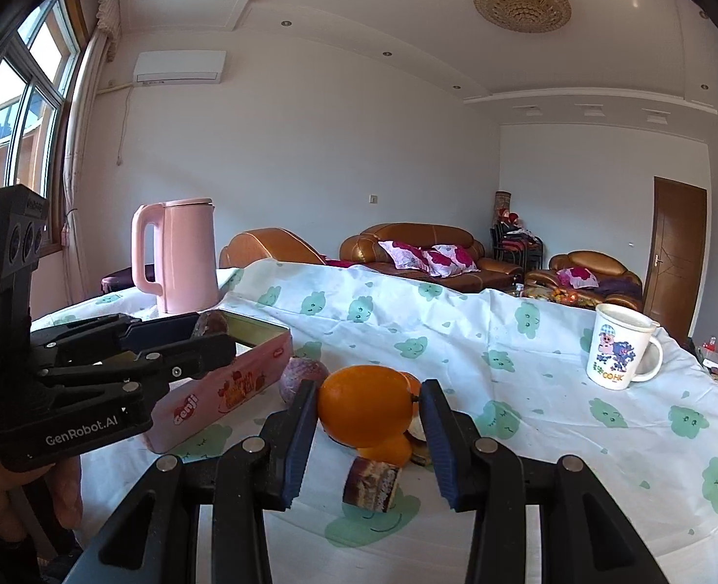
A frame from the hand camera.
> What's the distance to point (288, 258) from the camera position?
1.44 metres
> Is point (515, 449) less than 0.32 metres out from the lens? (Y/N)
Y
> what is distance of point (510, 377) to the camera
0.32 metres
> Out of point (475, 219) and point (155, 339), which one is the farther away?
point (475, 219)
> Could you estimate how far point (485, 69) is from the camera?
2.58 metres
> Is the gap between the camera and point (555, 171) smaller than 1.6 metres? (Y/N)
N
